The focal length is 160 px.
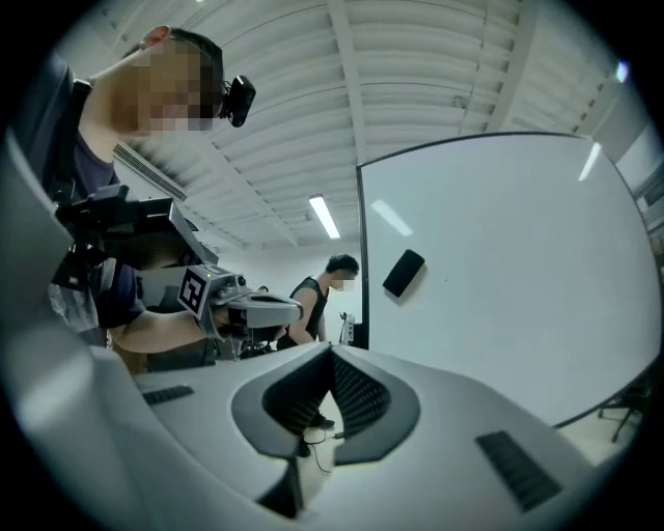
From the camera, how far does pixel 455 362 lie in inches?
10.95

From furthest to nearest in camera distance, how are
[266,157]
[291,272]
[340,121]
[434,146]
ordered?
1. [291,272]
2. [266,157]
3. [340,121]
4. [434,146]

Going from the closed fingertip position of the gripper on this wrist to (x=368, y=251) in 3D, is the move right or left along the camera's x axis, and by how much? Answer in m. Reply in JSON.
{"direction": "right", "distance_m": 0.119}

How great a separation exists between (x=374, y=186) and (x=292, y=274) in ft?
11.480

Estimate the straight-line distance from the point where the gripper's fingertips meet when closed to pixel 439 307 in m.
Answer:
0.354

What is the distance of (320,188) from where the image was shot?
2.326 meters

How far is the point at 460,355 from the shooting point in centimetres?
27.8

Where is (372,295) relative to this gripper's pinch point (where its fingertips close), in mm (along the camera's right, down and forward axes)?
(122, 30, 309)

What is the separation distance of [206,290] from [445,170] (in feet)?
2.185

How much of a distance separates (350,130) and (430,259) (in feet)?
5.888

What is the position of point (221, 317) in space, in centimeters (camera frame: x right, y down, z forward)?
(-14.2, 6.9, 17.2)

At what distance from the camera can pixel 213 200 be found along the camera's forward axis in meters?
2.458

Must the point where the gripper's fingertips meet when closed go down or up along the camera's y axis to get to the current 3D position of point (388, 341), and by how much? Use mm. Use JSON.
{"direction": "down", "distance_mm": 144}

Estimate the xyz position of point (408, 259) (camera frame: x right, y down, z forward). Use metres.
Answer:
(0.198, -0.013, 0.377)

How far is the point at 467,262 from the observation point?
320 mm

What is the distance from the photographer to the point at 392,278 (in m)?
0.387

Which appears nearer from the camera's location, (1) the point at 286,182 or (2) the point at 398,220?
(2) the point at 398,220

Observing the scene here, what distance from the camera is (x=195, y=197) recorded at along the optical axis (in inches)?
89.54

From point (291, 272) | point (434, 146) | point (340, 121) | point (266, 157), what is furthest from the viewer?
point (291, 272)

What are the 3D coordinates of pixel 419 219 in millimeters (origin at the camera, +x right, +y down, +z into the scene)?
(257, -132, 408)

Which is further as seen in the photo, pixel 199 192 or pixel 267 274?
pixel 267 274

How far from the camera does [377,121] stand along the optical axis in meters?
1.261

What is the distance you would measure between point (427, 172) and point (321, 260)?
3451 millimetres

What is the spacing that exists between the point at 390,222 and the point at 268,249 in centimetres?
411.0

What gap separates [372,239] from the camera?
46.2cm

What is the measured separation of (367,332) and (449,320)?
209 mm

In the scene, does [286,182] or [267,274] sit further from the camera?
[267,274]
